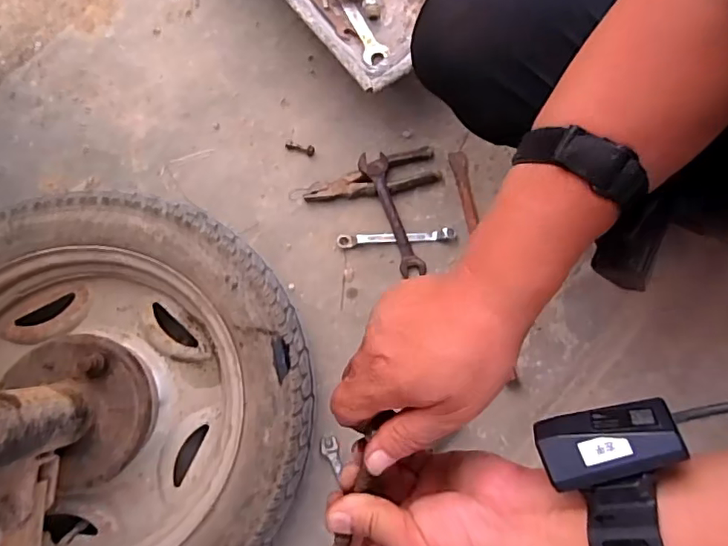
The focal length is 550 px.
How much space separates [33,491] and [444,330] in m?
0.367

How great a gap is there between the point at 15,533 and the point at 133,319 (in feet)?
0.701

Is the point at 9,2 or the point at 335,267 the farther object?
the point at 9,2

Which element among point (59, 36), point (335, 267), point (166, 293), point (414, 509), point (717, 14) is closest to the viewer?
point (717, 14)

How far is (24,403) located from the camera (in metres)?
0.433

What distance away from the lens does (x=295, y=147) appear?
2.246 ft

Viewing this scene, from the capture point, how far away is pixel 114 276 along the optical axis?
1.948 ft

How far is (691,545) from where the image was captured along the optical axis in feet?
0.855

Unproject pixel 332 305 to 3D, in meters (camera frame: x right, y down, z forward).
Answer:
(-0.036, 0.037, 0.645)

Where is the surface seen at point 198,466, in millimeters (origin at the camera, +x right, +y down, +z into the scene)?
(-166, 194, 578)

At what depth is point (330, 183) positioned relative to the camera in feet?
2.188

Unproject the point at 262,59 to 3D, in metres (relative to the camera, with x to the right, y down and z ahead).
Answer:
(-0.134, -0.284, 0.713)

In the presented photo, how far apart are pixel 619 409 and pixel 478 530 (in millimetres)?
102

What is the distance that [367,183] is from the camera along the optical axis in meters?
0.650

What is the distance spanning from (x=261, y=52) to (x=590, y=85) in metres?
0.540

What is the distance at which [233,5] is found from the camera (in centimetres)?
73.2

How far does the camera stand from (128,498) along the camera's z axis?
22.77 inches

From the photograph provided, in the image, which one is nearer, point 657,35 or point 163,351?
point 657,35

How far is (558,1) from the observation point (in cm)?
38.4

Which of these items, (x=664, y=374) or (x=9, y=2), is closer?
(x=664, y=374)

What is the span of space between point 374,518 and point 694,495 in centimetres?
17.2

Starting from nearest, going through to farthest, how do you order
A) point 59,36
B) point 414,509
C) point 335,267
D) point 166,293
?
point 414,509 < point 166,293 < point 335,267 < point 59,36

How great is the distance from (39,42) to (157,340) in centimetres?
47.7
